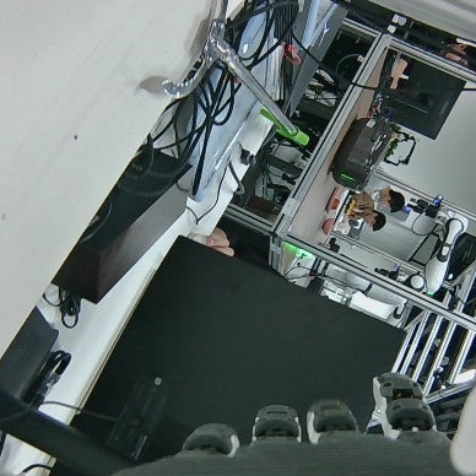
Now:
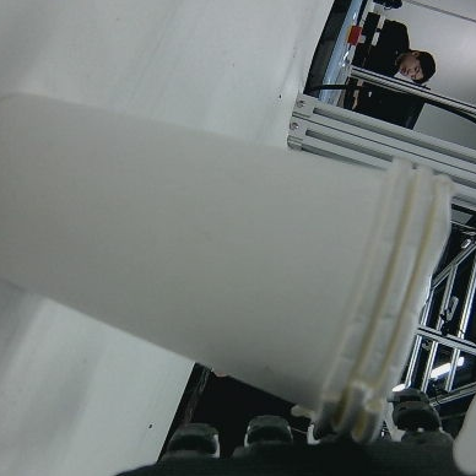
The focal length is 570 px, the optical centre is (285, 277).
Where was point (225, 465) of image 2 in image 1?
on the gripper
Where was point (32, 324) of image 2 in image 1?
out of view
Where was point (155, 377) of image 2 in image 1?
[80, 68]
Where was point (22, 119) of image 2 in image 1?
out of view
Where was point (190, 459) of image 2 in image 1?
on the gripper
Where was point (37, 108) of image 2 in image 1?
out of view
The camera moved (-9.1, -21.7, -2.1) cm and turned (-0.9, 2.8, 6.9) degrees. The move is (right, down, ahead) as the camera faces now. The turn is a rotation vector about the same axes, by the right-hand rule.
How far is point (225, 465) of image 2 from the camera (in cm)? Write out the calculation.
Same point in image 1: it moves with the camera, so can't triangulate
Depth by eye ≈ 10.2 cm
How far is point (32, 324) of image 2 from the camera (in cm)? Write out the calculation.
Same point in image 1: out of view, so can't triangulate
Depth by eye ≈ 21.1 cm
